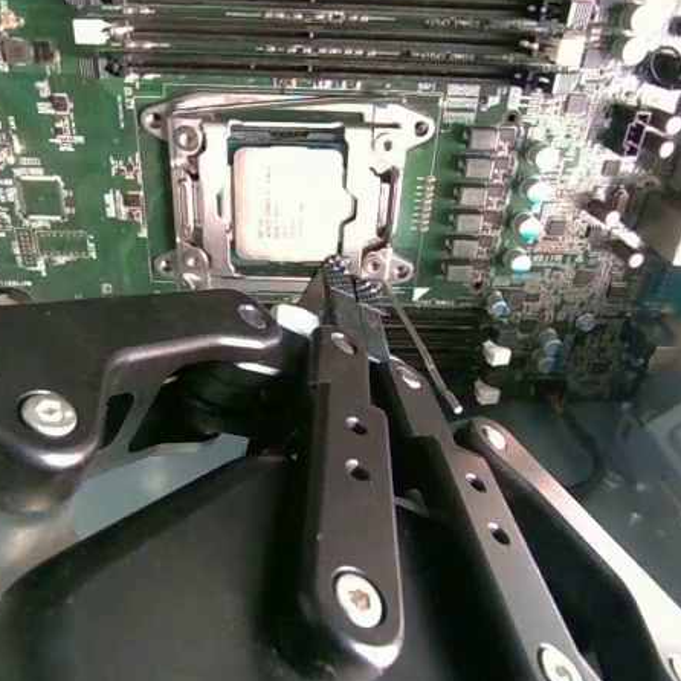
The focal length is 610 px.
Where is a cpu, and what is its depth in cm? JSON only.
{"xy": [287, 205], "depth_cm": 22.1}
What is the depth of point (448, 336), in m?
0.26
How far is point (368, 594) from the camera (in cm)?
6.4
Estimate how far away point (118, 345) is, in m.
0.09
